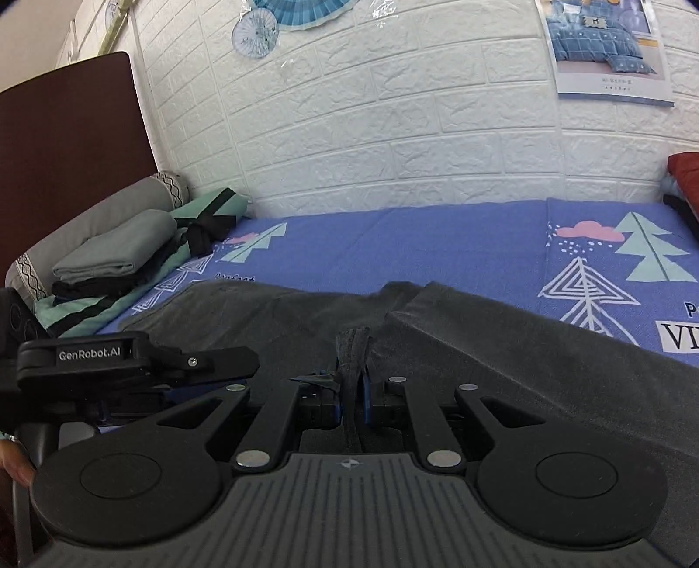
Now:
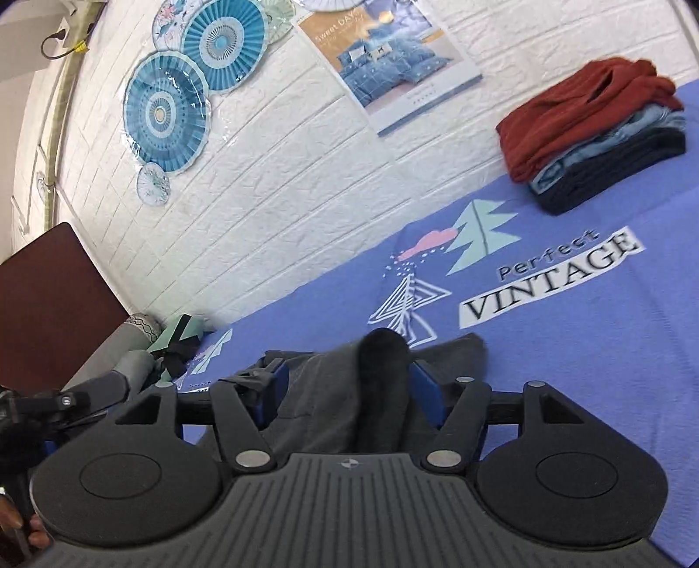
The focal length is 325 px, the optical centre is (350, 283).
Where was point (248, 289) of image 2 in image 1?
[319, 186]
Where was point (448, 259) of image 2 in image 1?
[621, 262]
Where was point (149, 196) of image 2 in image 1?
[244, 44]
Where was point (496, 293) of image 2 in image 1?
[689, 328]
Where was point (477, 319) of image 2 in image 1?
[678, 348]
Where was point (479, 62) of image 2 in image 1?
[676, 92]
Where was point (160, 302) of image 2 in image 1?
[200, 166]
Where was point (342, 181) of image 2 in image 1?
[496, 119]
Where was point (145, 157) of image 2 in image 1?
[258, 2]
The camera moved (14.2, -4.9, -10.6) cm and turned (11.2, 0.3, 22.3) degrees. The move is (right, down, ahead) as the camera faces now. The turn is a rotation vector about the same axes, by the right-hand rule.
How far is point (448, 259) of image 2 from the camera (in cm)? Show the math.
Same point in image 1: (621, 262)
Lens distortion: too large to triangulate
Estimated depth ≈ 35.6 cm
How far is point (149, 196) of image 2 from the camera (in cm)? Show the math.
Same point in image 1: (244, 44)
Lens distortion: too large to triangulate
Estimated depth ≈ 72.1 cm
